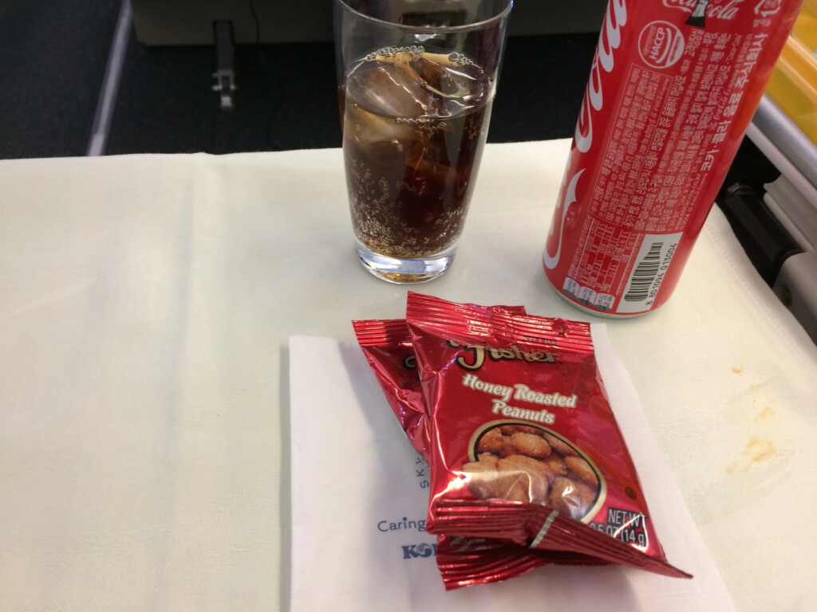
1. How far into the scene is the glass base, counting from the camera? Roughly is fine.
37 cm
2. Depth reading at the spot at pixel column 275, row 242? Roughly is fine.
39 cm
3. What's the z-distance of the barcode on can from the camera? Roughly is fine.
34 cm
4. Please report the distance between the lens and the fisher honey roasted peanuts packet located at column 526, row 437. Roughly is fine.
29 cm
